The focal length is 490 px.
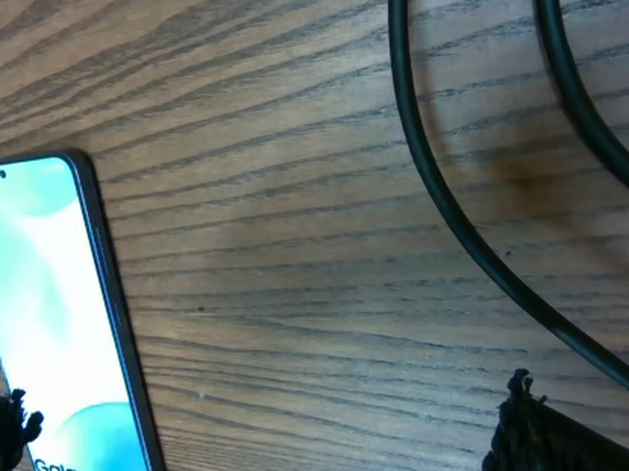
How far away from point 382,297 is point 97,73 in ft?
0.400

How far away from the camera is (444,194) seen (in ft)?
0.439

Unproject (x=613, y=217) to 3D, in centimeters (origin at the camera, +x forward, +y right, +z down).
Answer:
(13.1, 7.4, -0.5)

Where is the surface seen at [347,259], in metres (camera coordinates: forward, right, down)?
(0.155, 0.010, 0.008)

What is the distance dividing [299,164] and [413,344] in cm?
6.6

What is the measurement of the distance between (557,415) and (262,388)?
0.371 ft

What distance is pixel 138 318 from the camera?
7.38 inches

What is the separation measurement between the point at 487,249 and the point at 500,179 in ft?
0.062

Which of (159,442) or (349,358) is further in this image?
(159,442)

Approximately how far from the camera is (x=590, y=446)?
2.98 inches

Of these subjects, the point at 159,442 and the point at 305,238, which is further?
the point at 159,442

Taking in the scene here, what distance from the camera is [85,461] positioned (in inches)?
8.19

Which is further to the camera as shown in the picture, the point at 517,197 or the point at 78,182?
the point at 78,182

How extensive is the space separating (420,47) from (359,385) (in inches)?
4.16

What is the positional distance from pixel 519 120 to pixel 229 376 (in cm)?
12.8

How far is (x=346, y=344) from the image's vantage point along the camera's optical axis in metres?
0.163

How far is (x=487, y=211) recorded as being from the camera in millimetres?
139

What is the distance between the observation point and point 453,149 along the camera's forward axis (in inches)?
5.41

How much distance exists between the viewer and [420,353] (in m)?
0.156

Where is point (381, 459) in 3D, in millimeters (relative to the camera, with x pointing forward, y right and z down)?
(172, 23, 77)

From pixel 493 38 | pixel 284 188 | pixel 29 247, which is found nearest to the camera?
pixel 493 38

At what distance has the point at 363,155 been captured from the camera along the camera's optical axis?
14.5 cm

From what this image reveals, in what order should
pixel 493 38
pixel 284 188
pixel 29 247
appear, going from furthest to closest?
pixel 29 247, pixel 284 188, pixel 493 38
